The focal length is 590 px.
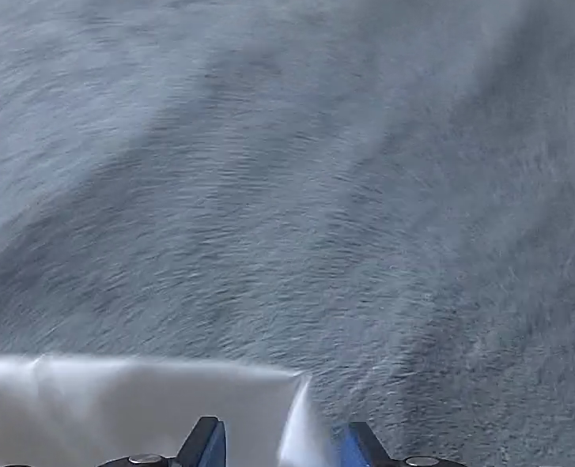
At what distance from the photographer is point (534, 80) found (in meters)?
0.268

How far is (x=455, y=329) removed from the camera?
19.7 centimetres

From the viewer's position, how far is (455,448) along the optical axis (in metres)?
0.173

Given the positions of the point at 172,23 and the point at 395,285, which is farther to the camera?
the point at 172,23

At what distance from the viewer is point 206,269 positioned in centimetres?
21.4

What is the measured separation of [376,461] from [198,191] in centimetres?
14.9

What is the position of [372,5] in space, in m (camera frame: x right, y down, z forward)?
(0.045, -0.124, 0.303)

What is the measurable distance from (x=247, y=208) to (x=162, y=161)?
0.149 ft

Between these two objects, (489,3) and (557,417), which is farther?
(489,3)

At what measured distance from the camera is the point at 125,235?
22.4cm

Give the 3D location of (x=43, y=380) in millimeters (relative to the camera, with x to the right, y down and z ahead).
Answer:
(-75, 44, 167)

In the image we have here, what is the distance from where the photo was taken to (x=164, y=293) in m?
0.208

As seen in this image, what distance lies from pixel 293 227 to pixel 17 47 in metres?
0.206

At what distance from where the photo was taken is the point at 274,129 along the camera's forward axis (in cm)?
25.2

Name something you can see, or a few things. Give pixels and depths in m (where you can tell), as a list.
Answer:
- crumpled white shirt (92, 425)
- grey-blue plush bedspread (321, 93): 0.263 m

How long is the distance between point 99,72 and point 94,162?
0.063 metres

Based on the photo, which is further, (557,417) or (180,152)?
(180,152)

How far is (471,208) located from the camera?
8.86 inches
